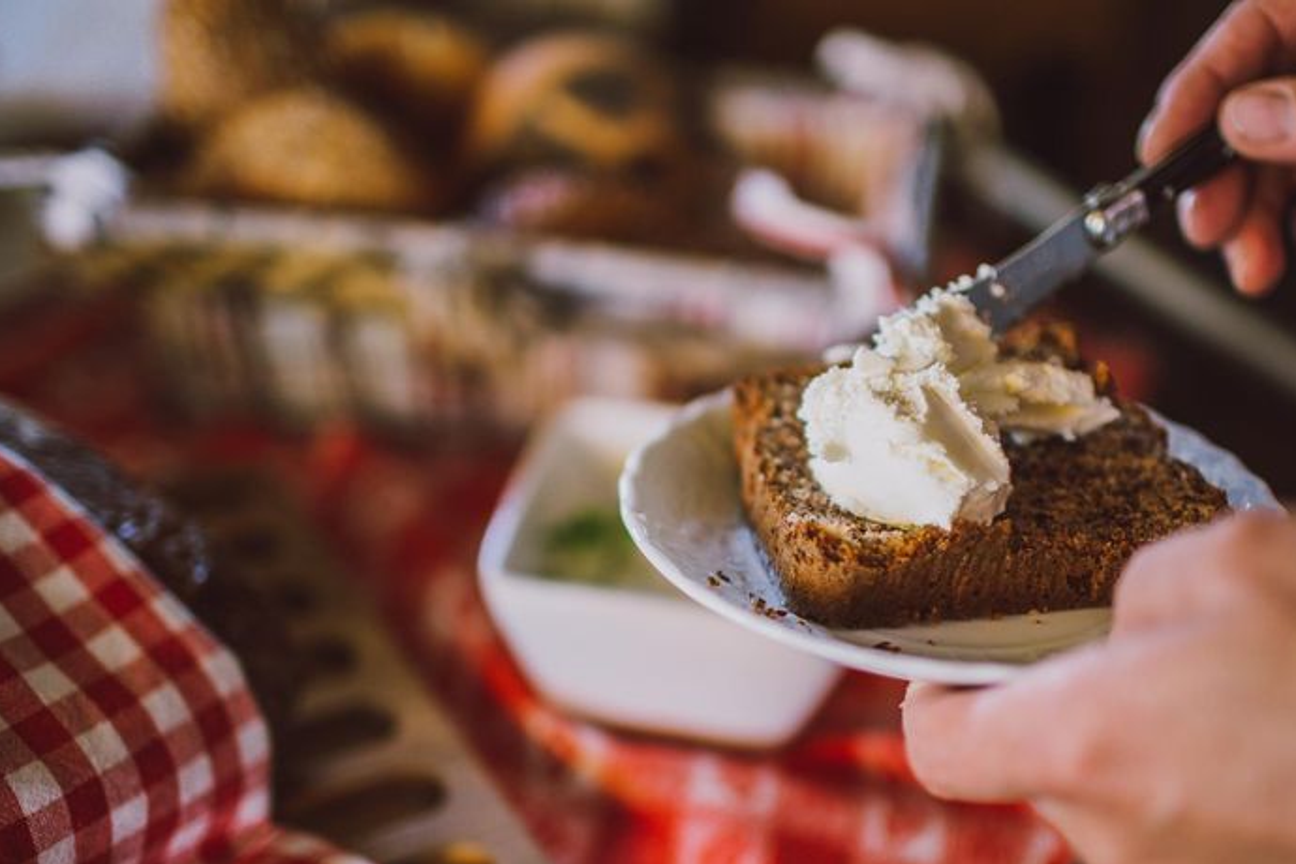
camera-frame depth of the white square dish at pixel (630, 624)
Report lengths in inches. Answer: ~19.7 inches
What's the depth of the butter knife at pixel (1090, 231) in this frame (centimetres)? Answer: ~43.4 centimetres
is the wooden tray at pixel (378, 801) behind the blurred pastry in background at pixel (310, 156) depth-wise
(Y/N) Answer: N
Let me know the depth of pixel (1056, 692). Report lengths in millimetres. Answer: ~336 millimetres
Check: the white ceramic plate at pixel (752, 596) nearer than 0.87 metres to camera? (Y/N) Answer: Y
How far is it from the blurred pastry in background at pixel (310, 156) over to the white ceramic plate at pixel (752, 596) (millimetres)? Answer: ~359 millimetres
